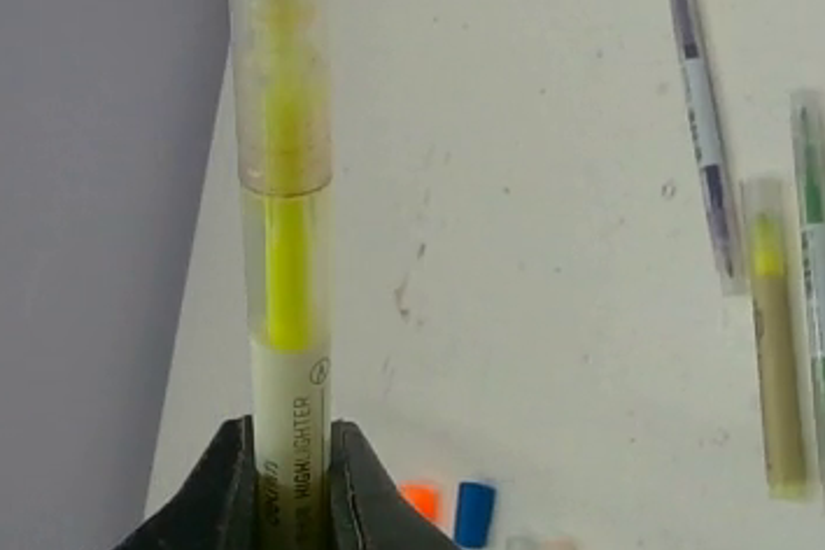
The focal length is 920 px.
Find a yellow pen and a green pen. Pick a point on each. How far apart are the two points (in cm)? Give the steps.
Yellow pen: pixel (763, 194), depth ≈ 35.2 cm
Green pen: pixel (814, 210), depth ≈ 33.5 cm
Offset across the image ≈ 1.3 cm
Depth offset = 35.2 - 33.5 = 1.7 cm
Straight-line distance = √(offset across the image² + depth offset²) = √(1.3² + 1.7²) = 2.1 cm
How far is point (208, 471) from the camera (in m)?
0.12
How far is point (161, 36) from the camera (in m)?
0.79
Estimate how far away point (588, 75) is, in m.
0.44
